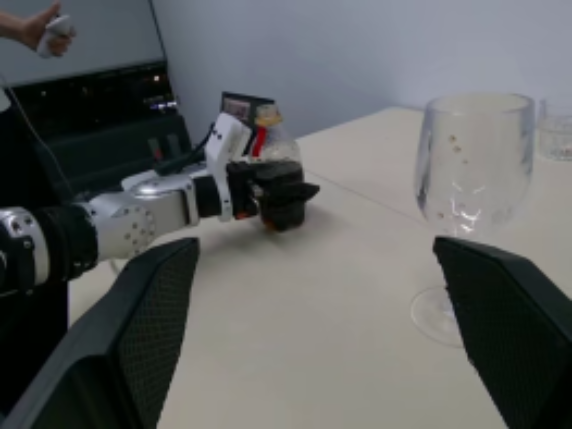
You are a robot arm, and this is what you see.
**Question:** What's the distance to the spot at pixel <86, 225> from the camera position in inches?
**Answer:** 12.2 inches

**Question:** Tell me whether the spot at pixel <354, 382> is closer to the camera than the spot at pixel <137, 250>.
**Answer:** yes

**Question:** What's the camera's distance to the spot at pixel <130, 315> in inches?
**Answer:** 2.4 inches

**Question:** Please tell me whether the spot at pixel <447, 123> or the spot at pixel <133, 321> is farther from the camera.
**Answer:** the spot at pixel <447, 123>

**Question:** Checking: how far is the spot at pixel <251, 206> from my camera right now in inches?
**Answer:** 16.0 inches

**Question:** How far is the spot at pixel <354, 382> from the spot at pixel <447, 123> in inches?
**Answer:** 7.4 inches

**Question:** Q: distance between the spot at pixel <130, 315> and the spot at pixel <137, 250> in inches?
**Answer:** 12.2 inches

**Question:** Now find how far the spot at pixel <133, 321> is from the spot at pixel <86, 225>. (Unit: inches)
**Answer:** 11.4 inches

